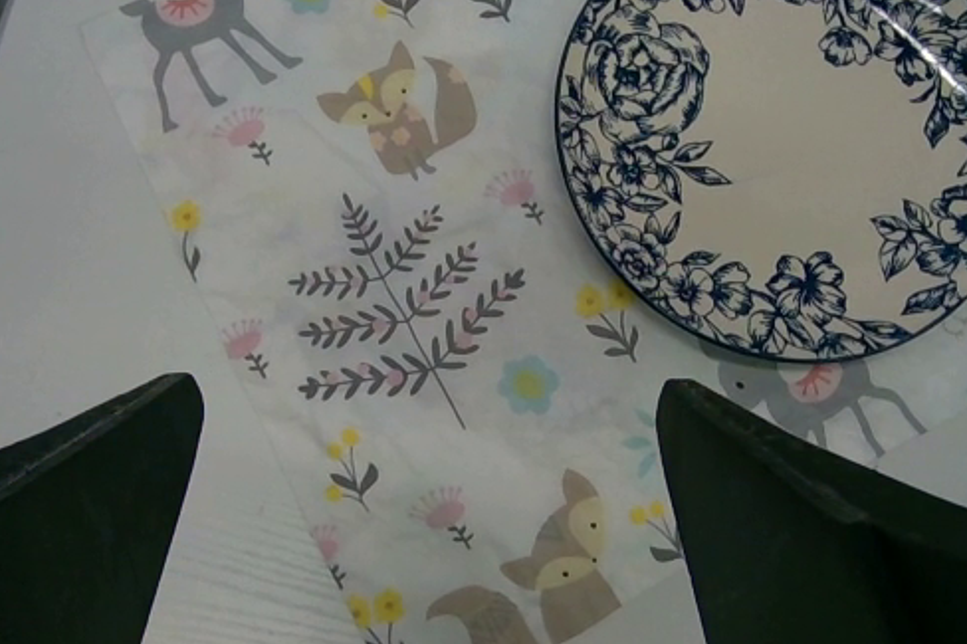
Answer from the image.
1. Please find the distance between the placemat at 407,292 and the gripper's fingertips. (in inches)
7.9 inches.
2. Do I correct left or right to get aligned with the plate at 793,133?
Right.
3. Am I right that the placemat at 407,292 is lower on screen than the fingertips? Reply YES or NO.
NO.
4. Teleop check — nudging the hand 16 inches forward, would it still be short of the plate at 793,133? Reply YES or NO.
NO.
